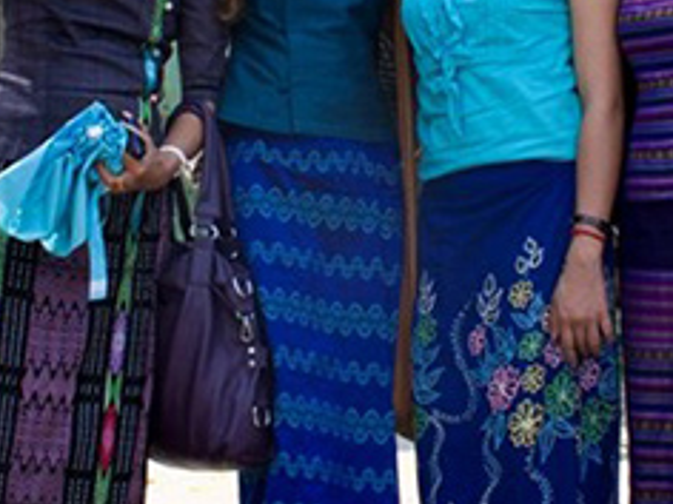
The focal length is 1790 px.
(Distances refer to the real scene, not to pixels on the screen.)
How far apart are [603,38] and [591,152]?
198mm

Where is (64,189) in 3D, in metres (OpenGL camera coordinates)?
(-0.43, 0.10, -2.83)

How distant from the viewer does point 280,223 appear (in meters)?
3.03

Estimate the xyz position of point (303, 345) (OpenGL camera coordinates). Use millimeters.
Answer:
(-55, -158, -3017)

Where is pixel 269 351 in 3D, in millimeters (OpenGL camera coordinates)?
(-112, -167, -3009)

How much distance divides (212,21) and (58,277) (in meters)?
0.51

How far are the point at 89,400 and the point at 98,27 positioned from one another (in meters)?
0.62

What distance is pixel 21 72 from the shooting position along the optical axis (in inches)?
118

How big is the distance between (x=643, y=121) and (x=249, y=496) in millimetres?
921

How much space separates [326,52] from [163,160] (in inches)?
14.2

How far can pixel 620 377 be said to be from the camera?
9.89ft

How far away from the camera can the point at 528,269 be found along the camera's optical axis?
9.67 feet

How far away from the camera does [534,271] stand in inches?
116

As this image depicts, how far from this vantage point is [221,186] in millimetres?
2990

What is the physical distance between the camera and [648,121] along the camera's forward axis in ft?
9.78

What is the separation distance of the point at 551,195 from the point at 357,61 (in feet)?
1.38

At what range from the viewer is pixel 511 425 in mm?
2941

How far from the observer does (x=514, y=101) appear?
296 centimetres
